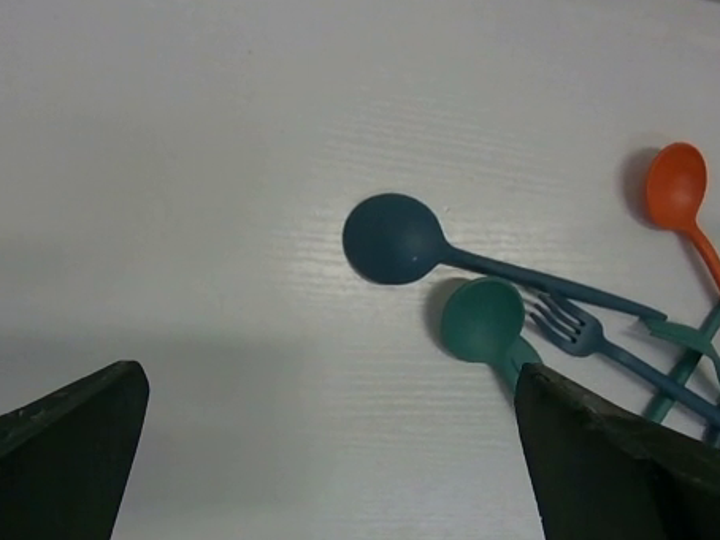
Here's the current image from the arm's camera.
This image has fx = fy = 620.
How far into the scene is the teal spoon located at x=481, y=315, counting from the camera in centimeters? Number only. 28.7
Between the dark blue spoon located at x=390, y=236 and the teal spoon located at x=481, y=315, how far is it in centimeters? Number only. 5.6
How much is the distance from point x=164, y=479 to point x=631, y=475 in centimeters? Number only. 22.2
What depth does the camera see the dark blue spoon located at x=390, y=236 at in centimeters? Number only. 28.0
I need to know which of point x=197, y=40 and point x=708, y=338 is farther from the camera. point x=708, y=338
